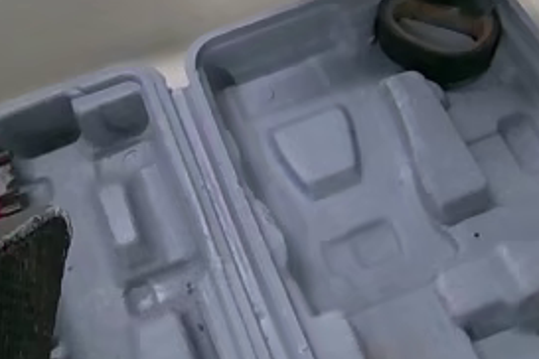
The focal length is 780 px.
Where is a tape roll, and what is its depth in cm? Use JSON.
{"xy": [435, 56], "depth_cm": 27.3}
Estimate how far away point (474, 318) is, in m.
0.231
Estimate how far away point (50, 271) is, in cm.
9.5
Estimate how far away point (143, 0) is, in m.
0.328
